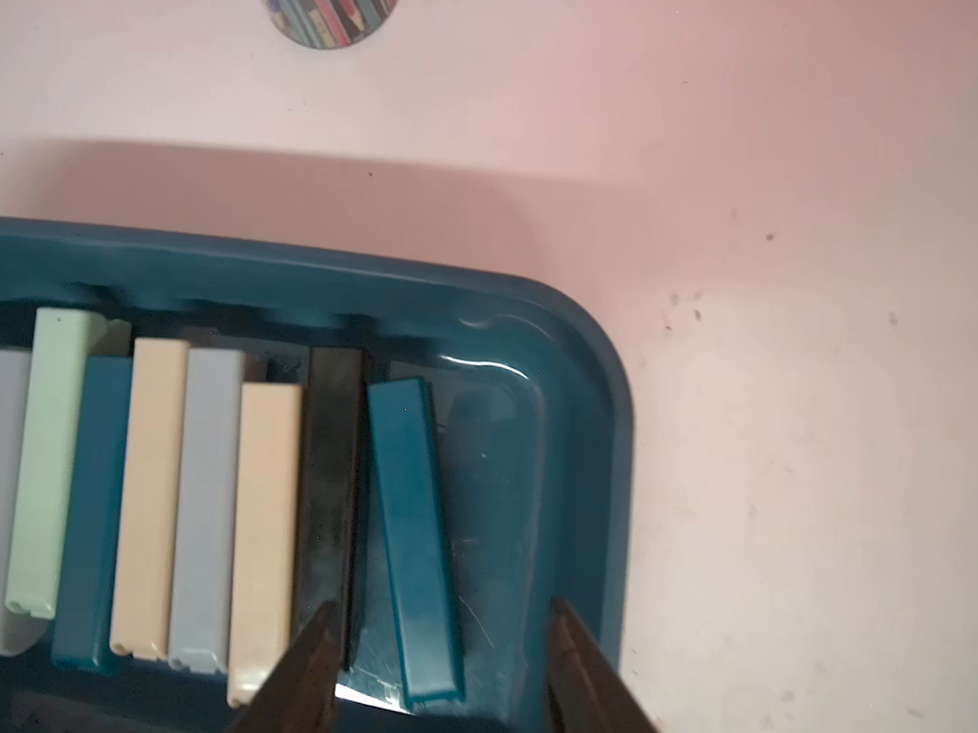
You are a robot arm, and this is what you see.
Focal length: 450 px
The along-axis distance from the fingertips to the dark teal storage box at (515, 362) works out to 15 centimetres.
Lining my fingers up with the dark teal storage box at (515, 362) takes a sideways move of 3 centimetres to the right.
